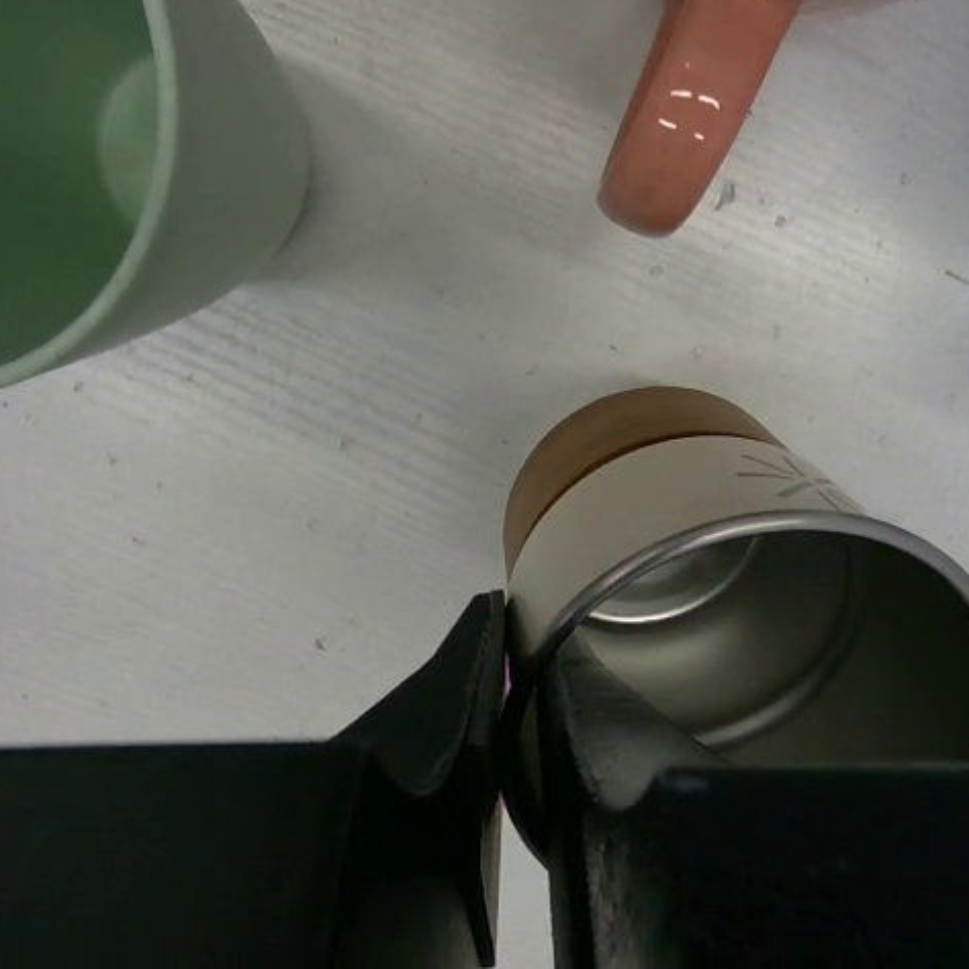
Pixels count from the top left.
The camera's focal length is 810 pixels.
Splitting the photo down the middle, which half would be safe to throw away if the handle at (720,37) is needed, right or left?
Left.

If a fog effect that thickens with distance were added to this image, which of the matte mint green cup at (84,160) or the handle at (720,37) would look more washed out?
The matte mint green cup.

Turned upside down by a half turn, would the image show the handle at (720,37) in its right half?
No.

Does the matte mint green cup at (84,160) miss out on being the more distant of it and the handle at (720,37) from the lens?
No.

